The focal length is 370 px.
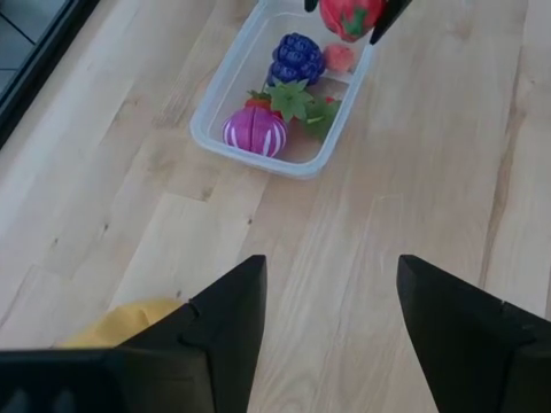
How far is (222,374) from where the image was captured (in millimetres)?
67

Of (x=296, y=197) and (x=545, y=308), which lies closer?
(x=545, y=308)

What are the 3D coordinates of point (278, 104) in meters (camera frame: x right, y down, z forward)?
(0.003, -0.086, 0.316)

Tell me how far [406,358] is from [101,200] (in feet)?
1.00

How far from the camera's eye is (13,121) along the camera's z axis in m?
0.43

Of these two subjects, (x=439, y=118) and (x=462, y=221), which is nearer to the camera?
(x=462, y=221)

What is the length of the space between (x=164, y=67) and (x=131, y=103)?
55mm

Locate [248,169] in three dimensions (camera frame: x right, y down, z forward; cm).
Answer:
(-2.4, -3.4, 34.7)

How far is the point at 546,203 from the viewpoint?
27.7 cm

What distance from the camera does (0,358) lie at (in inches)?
1.45

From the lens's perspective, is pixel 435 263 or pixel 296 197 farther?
pixel 296 197

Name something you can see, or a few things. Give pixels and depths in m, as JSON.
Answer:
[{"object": "dark blue berry", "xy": [296, 53], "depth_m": 0.324}]

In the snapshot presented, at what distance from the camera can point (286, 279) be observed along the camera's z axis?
0.987 feet

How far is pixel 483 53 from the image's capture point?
1.117ft

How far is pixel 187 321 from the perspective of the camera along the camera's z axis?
68 millimetres

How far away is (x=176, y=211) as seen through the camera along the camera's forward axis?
346mm

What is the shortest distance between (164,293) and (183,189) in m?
0.10

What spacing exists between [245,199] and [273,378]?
0.15 m
